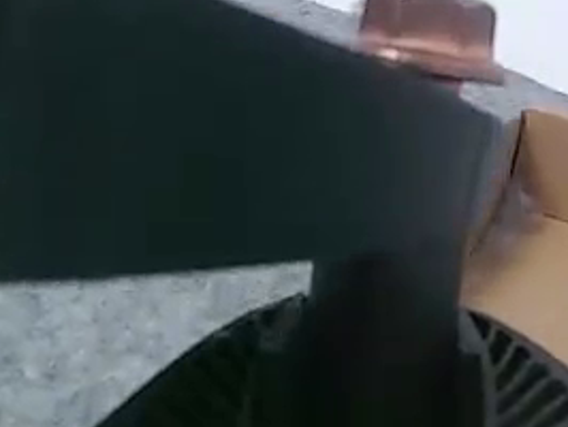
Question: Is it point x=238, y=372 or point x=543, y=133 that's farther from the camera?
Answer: Point x=543, y=133 is further.

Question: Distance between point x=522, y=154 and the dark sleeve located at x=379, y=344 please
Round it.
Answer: ~0.29 metres

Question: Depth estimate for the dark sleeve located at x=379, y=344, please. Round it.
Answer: It's about 0.11 metres away.

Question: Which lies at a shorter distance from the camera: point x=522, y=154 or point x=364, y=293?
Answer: Point x=364, y=293 is closer to the camera.

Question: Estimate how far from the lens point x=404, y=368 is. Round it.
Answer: Maybe 0.11 metres.

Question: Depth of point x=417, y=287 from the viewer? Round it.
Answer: I'd say 0.11 metres.

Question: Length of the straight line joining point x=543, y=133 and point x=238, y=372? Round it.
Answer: Approximately 0.29 metres.

